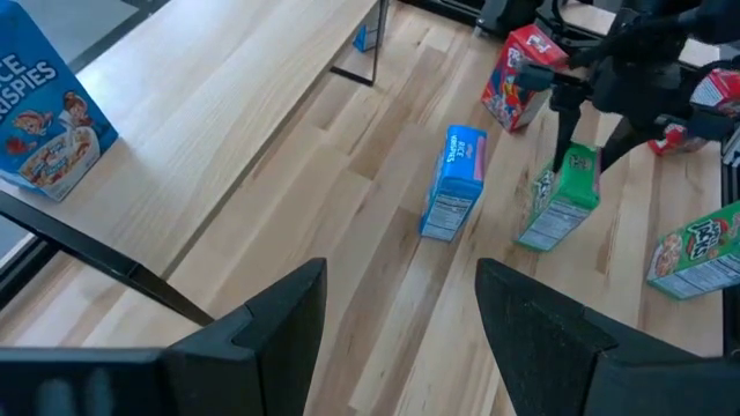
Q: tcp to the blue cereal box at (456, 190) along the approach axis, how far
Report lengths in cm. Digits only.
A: 25.2
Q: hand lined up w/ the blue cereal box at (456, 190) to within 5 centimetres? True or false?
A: false
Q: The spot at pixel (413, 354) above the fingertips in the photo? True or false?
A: false
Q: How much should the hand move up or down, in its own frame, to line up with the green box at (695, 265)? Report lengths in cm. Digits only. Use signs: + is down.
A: 13.4
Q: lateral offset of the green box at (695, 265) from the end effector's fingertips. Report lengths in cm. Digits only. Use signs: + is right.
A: 33.4
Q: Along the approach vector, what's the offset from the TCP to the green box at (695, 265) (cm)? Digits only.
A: 25.7
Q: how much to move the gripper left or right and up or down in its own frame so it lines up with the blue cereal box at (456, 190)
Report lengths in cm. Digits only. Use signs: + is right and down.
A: [7.0, 4.9]
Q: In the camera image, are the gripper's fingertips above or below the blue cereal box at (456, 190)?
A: below
